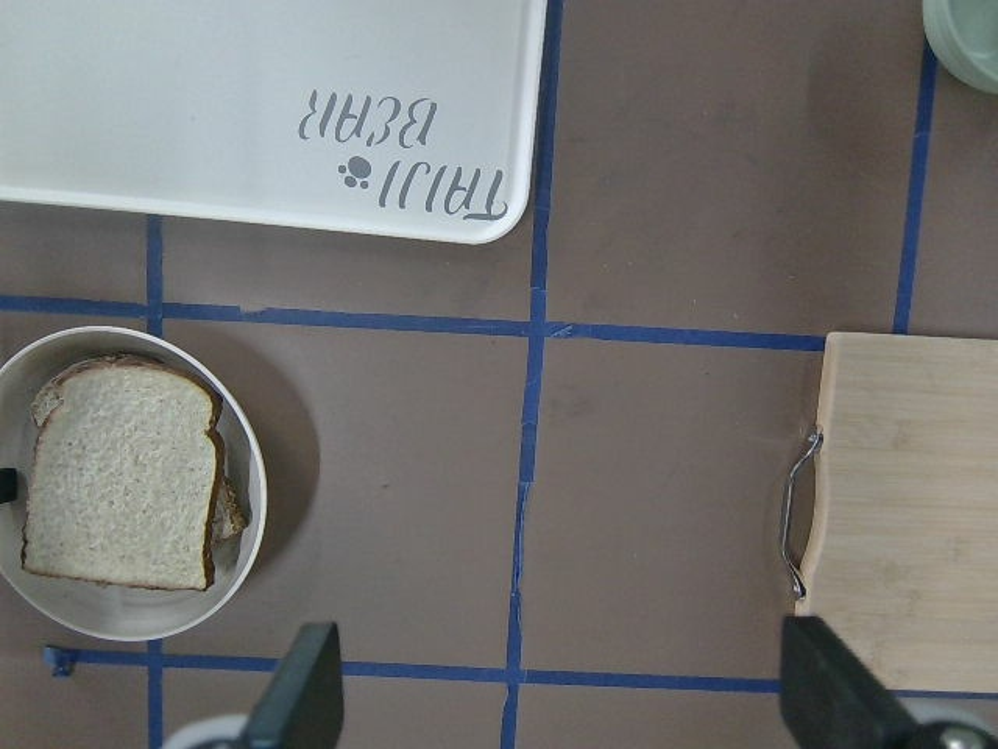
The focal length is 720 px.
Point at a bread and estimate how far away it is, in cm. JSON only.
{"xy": [119, 493], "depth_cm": 45.0}
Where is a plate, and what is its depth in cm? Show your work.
Position in the image: (141, 617)
Endpoints: (134, 331), (134, 642)
Size in the image = 642 - 331 = 311 px
Physical size ≈ 20.0 cm
Distance from the camera = focal length * physical size / size in the image = 720 * 20.0 / 311 = 46.3 cm
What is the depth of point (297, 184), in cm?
45.2
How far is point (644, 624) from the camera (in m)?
0.494
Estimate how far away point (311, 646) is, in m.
0.133
